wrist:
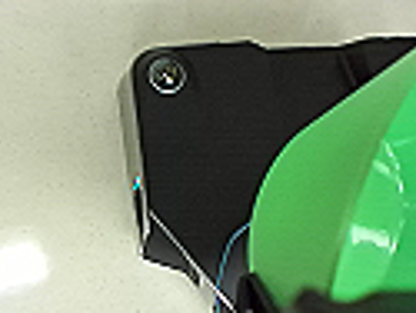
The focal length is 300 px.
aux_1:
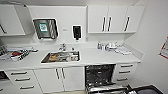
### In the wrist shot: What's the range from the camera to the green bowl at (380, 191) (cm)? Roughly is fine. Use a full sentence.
The depth of the green bowl at (380, 191) is 19 cm.

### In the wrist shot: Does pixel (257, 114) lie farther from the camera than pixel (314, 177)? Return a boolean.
True

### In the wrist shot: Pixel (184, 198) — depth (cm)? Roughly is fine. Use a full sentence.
From the lens, pixel (184, 198) is about 41 cm away.

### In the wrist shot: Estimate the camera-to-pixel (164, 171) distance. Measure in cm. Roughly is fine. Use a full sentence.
Pixel (164, 171) lies at roughly 42 cm from the camera.

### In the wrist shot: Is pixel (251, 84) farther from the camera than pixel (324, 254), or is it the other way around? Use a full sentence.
Given pixel (251, 84) and pixel (324, 254), the farther one from the lens is pixel (251, 84).

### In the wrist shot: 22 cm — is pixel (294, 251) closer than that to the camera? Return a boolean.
True

